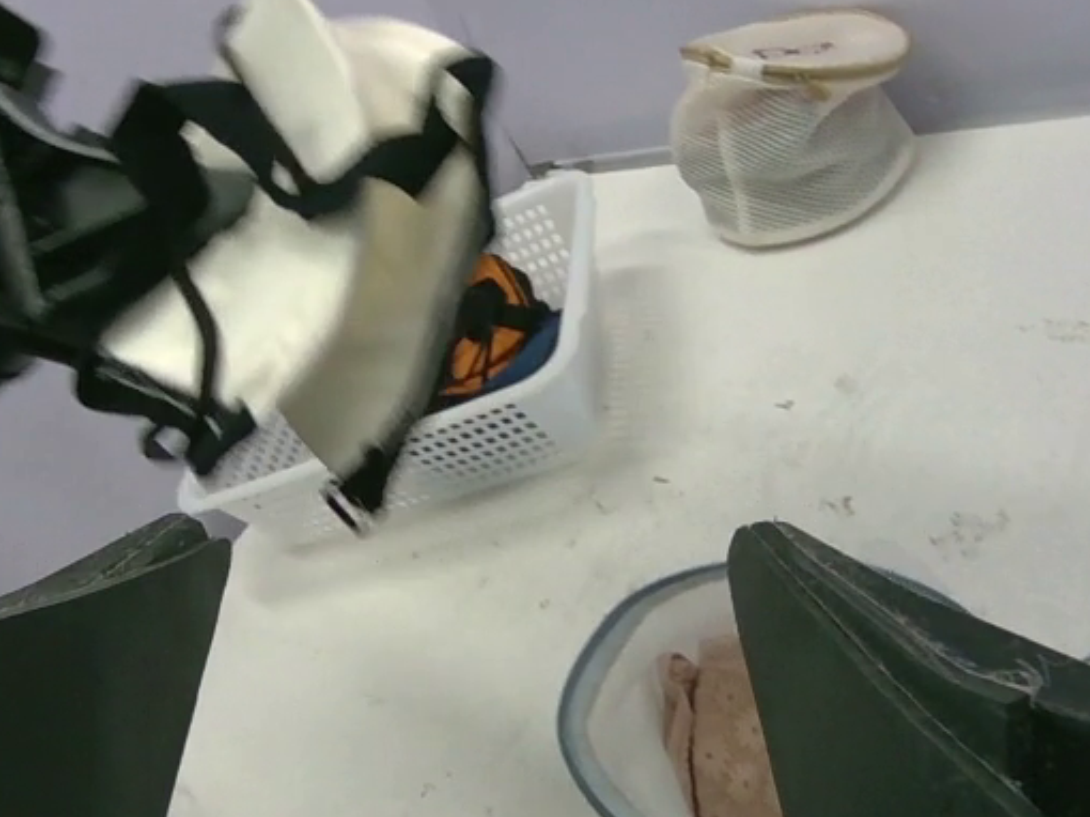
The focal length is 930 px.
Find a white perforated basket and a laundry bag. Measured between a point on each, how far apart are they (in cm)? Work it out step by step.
White perforated basket: pixel (507, 435), depth ≈ 61.7 cm
Laundry bag: pixel (789, 129), depth ≈ 64.0 cm
Gap across the image ≈ 28.8 cm
Depth gap = 64.0 - 61.7 = 2.3 cm
Total distance = sqrt(gap across the image^2 + depth gap^2) = sqrt(28.8^2 + 2.3^2) = 28.9 cm
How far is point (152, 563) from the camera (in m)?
0.122
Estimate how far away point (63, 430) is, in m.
0.765
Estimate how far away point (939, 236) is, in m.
0.621
